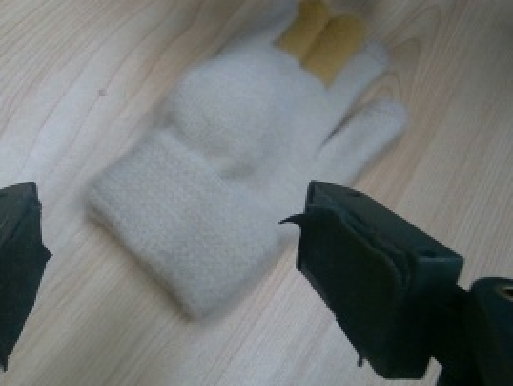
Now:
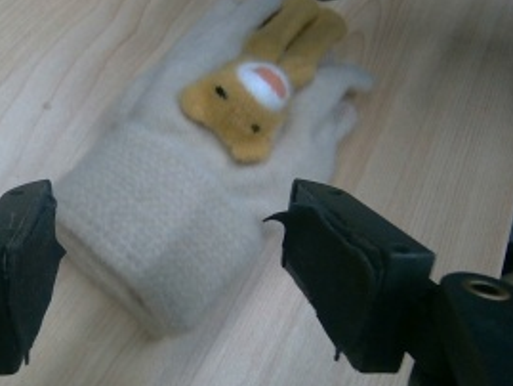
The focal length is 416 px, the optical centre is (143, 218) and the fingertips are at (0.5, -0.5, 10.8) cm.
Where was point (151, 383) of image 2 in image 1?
[187, 364]
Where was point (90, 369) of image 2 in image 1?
[130, 345]
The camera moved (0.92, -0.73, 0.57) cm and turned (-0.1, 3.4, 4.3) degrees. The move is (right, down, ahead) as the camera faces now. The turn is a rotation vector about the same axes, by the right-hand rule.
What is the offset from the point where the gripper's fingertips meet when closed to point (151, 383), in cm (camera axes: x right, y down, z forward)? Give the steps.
Match in image 1: (187, 364)
Lens distortion: small
Corrected for the turn = (187, 364) rotated by (0.1, -3.4, -4.3) degrees = (173, 360)
Shift in y = 360 − 383 = -23 px
Pixels from centre = 360 − 218 = 142 px
Depth = (focal length × move down − pixels from centre × move ahead) / shift = (416 × (-0.73) − 142 × 0.57) / (-23) = (-303.68 − 80.94) / (-23) = -384.62 / (-23) = 16.7 cm
Right of the camera = (x − centre x) × depth / focal length = (151 − 143) × 16.7 / 416 = 0.3 cm
Down from the camera = (y − centre y) × depth / focal length = (383 − 218) × 16.7 / 416 = 6.6 cm
Offset = (right, down, depth) − fingertips = (0.3, 6.6, 16.7) − (0.5, -0.5, 10.8) = (-0.2, 7.1, 5.9) cm
Is that point where the fingertips would close? no
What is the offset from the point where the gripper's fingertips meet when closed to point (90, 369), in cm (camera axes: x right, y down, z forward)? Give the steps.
Match in image 1: (130, 345)
Lens distortion: small
Corrected for the turn = (130, 345) rotated by (0.1, -3.4, -4.3) degrees = (115, 346)
Shift in x = 115 − 90 = 25 px
Pixels from centre = 115 − 143 = -28 px
Depth = (focal length × move right − pixels from centre × move ahead) / shift = (416 × 0.92 − (-28) × 0.57) / 25 = (382.72 − (-15.96)) / 25 = 398.68 / 25 = 15.9 cm
Right of the camera = (x − centre x) × depth / focal length = (90 − 143) × 15.9 / 416 = -2.0 cm
Down from the camera = (y − centre y) × depth / focal length = (369 − 218) × 15.9 / 416 = 5.8 cm
Offset = (right, down, depth) − fingertips = (-2.0, 5.8, 15.9) − (0.5, -0.5, 10.8) = (-2.5, 6.3, 5.1) cm
Is that point where the fingertips would close? no
